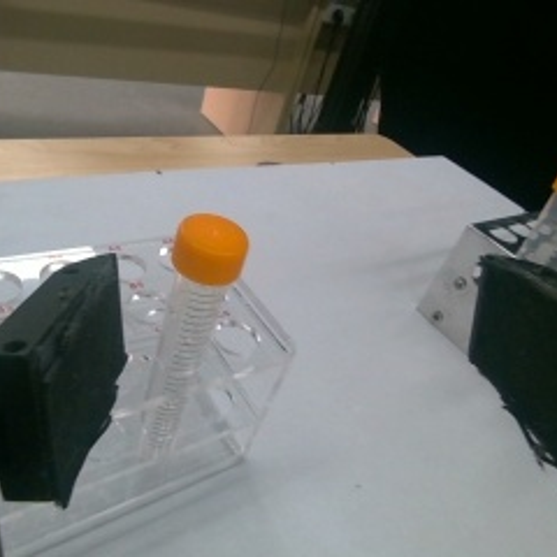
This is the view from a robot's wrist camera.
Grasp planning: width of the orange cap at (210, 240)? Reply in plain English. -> I'd estimate 19mm.
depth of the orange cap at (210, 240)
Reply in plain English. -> I'd say 139mm.
